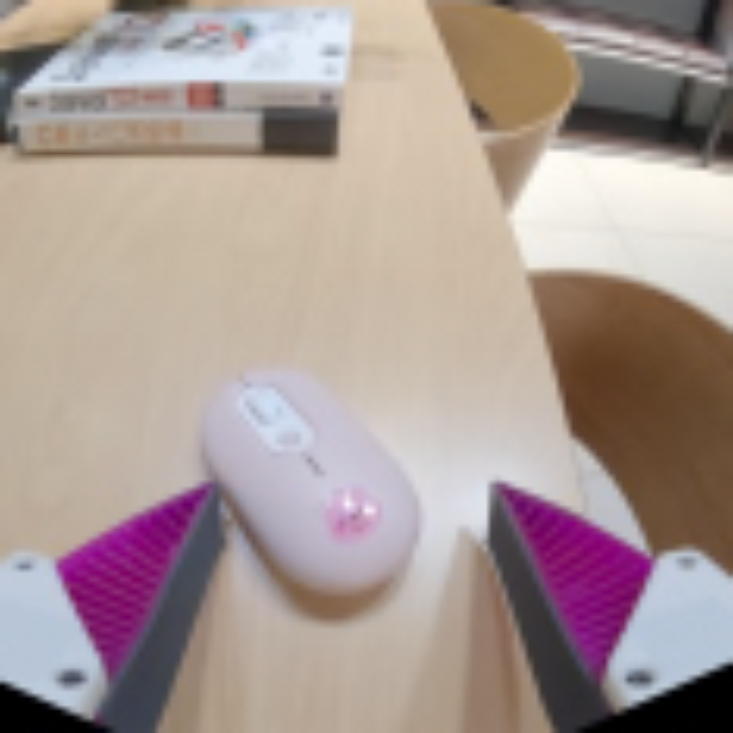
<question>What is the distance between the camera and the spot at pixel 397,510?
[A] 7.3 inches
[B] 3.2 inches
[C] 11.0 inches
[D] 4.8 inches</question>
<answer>[A]</answer>
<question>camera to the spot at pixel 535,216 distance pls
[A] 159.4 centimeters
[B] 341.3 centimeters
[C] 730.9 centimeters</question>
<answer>[A]</answer>
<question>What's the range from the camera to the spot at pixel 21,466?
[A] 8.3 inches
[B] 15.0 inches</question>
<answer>[A]</answer>
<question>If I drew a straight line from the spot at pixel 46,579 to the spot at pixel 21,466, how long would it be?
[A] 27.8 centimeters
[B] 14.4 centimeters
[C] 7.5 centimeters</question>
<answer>[B]</answer>
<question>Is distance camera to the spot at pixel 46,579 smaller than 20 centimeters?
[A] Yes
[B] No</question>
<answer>[A]</answer>
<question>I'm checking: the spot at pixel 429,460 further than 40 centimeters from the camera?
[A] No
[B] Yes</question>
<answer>[A]</answer>
